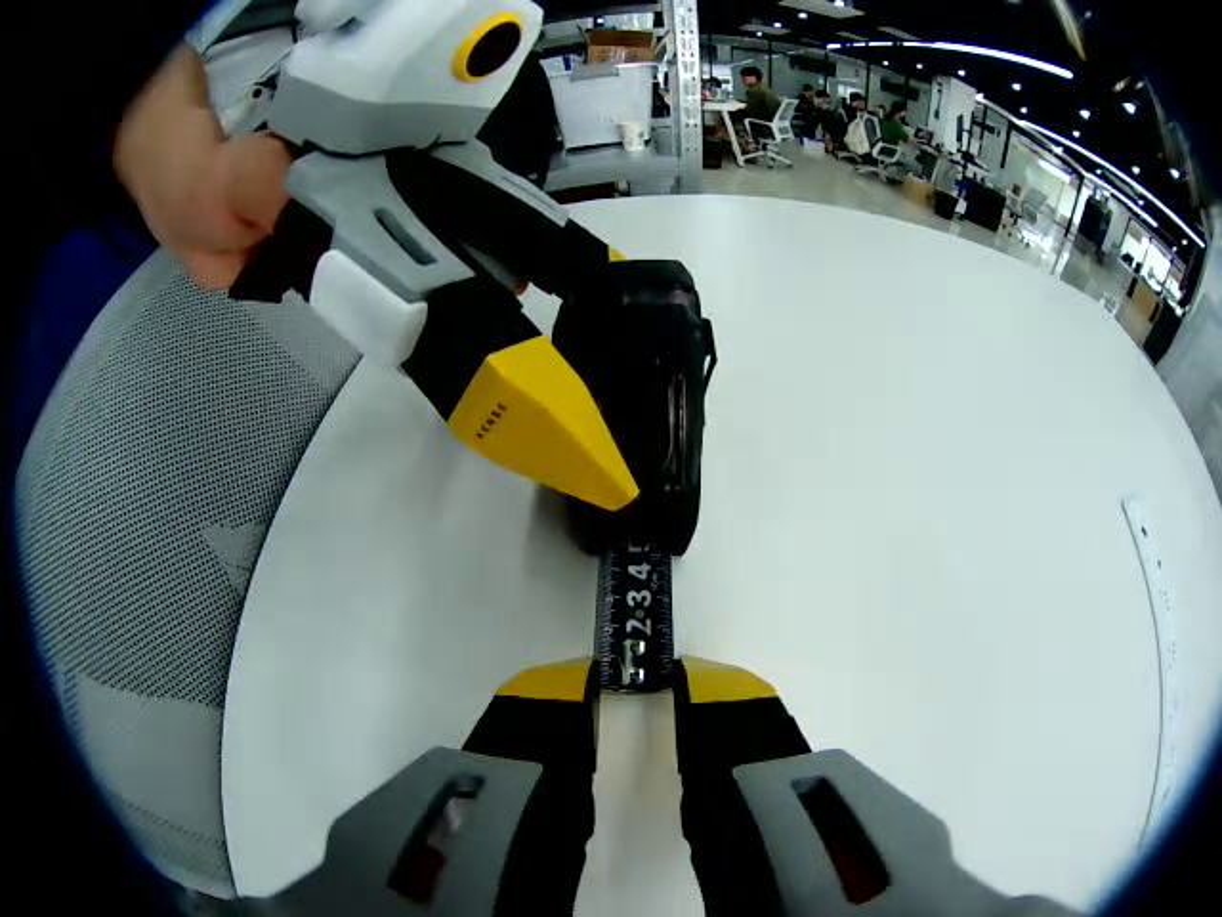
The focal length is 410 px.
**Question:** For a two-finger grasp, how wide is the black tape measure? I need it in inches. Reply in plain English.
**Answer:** Side to side, the width of the black tape measure is about 0.9 inches.

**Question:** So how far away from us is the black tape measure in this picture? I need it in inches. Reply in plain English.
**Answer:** The distance between the lens and the black tape measure is 4.4 inches.

